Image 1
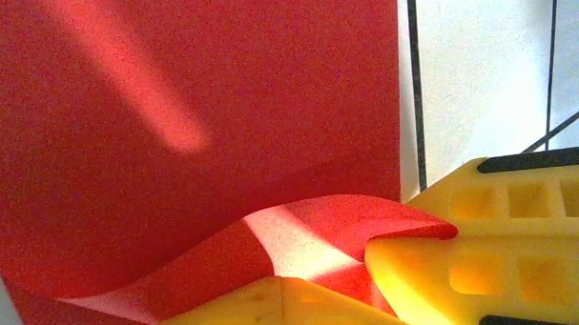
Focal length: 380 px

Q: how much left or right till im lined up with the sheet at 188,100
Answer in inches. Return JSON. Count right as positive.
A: {"right_in": -0.7}
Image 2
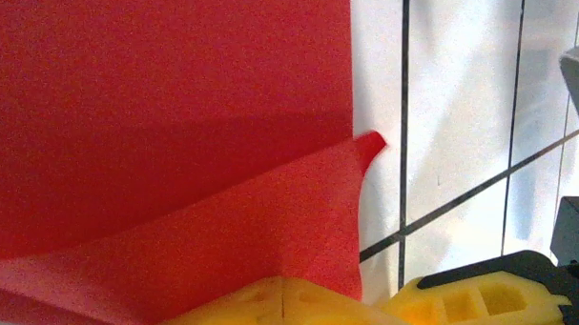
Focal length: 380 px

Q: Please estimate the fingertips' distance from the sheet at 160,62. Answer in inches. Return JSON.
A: {"result_in": 2.4}
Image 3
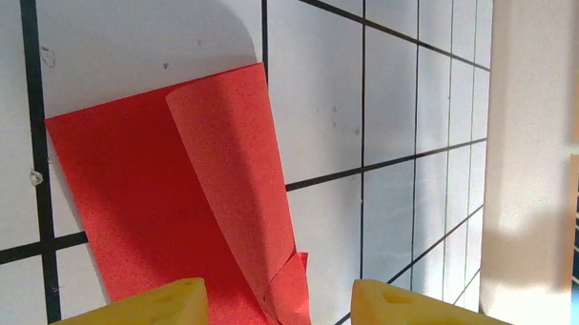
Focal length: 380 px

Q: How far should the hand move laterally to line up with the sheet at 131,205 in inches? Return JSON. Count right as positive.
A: {"right_in": -2.0}
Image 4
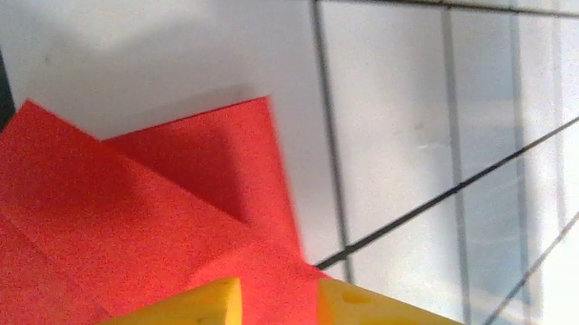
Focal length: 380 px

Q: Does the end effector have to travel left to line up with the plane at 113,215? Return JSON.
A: {"result": true}
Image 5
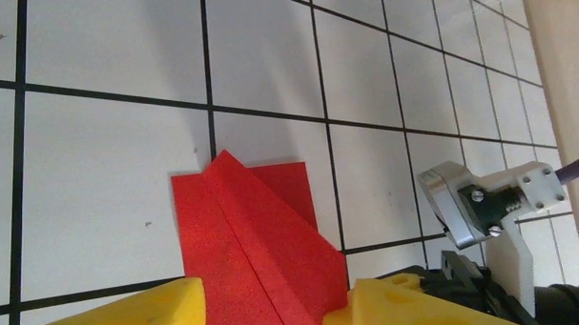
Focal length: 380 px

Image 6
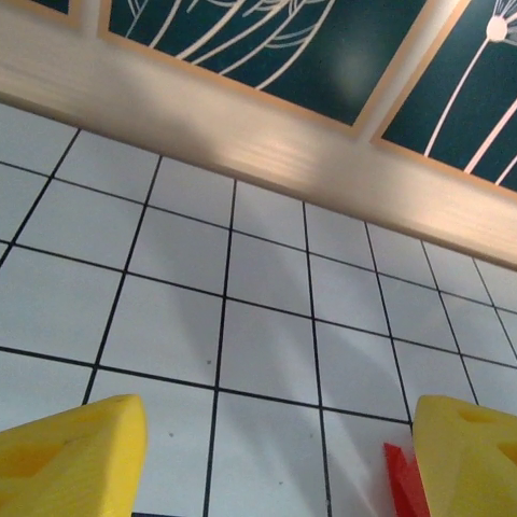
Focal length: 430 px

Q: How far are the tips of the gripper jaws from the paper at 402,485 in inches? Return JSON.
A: {"result_in": 13.4}
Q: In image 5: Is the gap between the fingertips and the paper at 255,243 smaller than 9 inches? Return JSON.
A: {"result": true}
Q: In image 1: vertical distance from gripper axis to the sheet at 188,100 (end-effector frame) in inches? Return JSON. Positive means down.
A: {"down_in": -2.0}
